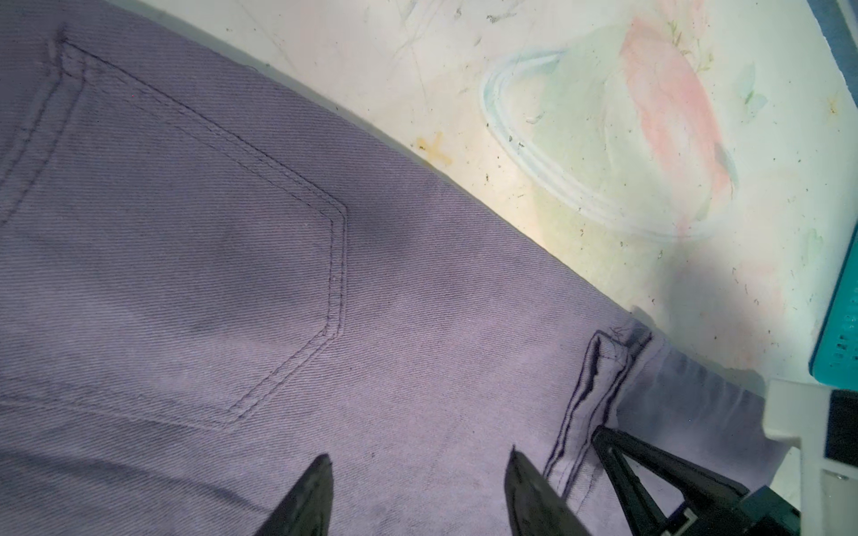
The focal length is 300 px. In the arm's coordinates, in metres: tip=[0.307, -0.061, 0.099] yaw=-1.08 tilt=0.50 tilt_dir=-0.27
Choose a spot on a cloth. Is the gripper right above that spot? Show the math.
Cloth: at (186, 278)
Where the gripper would land: (365, 364)
Gap right in the picture ≈ -0.082 m
Gap up in the picture ≈ 0.048 m
Picture right, in the arm's axes = (cos(yaw), sin(yaw)) = (cos(-1.08), sin(-1.08)) = (0.471, -0.882)
Picture up, in the arm's axes = (-sin(yaw), cos(yaw)) = (0.882, 0.471)
Move = gap right × picture right + gap up × picture up = -0.082 × (0.471, -0.882) + 0.048 × (0.882, 0.471) = (0.004, 0.095) m
Goal = tip + move = (0.307, -0.061) + (0.004, 0.095) = (0.311, 0.034) m
Length of the move = √(0.004² + 0.095²) = 0.095 m
Lined up (within 0.02 m)? 0.095 ≥ 0.02, so no
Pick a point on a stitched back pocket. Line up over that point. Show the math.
Stitched back pocket: at (208, 260)
Where the gripper would land: (365, 364)
Gap right in the picture ≈ -0.073 m
Gap up in the picture ≈ 0.056 m
Picture right, in the arm's axes = (cos(yaw), sin(yaw)) = (cos(-1.08), sin(-1.08)) = (0.471, -0.882)
Picture up, in the arm's axes = (-sin(yaw), cos(yaw)) = (0.882, 0.471)
Move = gap right × picture right + gap up × picture up = -0.073 × (0.471, -0.882) + 0.056 × (0.882, 0.471) = (0.015, 0.091) m
Goal = tip + move = (0.307, -0.061) + (0.015, 0.091) = (0.322, 0.030) m
Length of the move = √(0.015² + 0.091²) = 0.092 m
Already lined up (within 0.02 m)? 0.092 ≥ 0.02, so no
